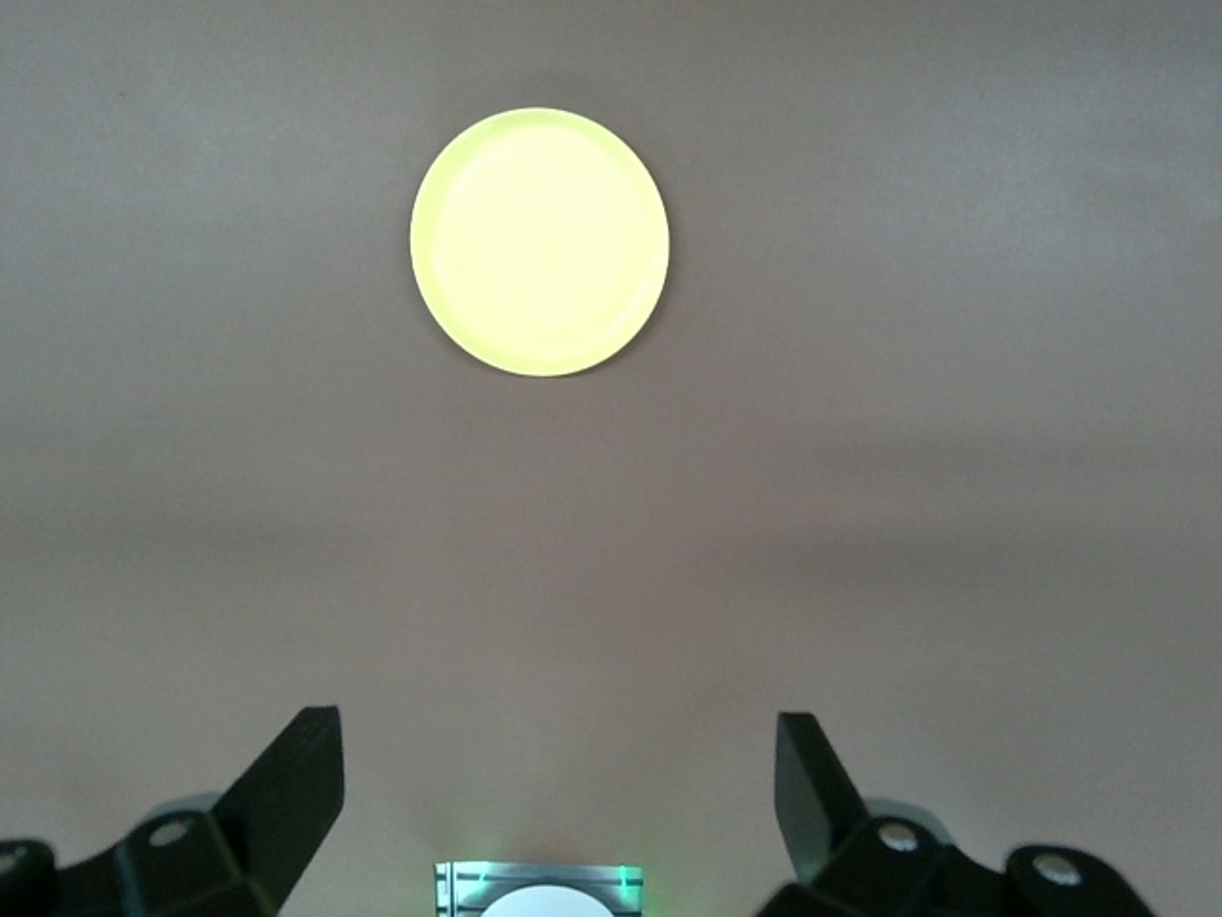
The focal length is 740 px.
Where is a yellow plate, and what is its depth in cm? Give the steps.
Position in the image: (541, 239)
Opposite edges: (540, 109), (540, 375)
Size in pixels = 375 - 109 = 266 px
Real size ≈ 18.7 cm
Depth = focal length · real size / size in pixels = 740 · 18.7 / 266 = 52.0 cm
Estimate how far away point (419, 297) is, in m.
0.55
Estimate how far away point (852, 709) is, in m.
0.64
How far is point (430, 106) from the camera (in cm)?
52.1
